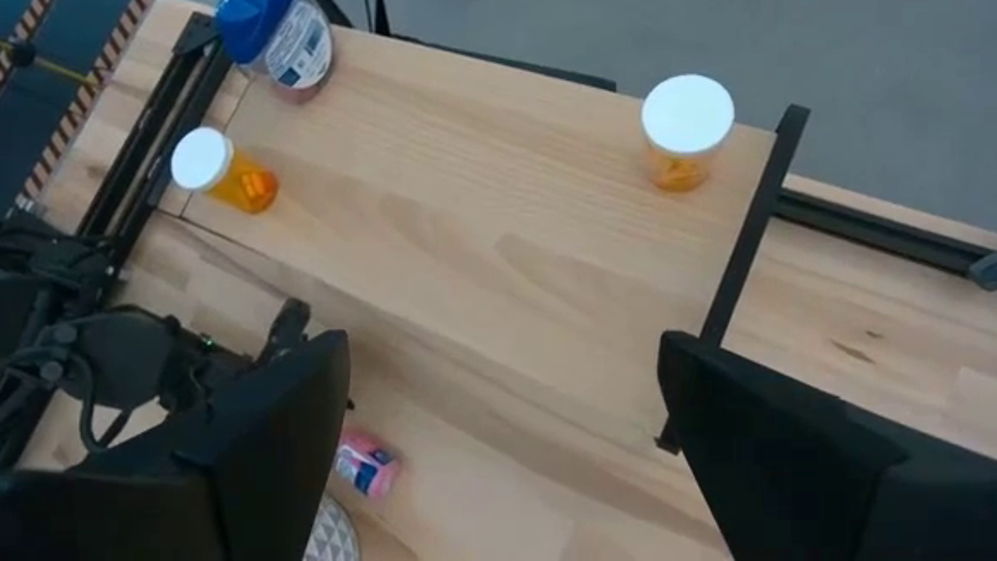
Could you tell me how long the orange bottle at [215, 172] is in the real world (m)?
around 0.075 m
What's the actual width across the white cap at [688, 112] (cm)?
around 4.4 cm
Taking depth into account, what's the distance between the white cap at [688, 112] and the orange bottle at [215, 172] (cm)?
around 29.5 cm
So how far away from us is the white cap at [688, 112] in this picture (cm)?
around 28.9 cm
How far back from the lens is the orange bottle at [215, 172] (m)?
around 0.374 m
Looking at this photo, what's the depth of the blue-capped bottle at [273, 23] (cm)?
around 38.1 cm
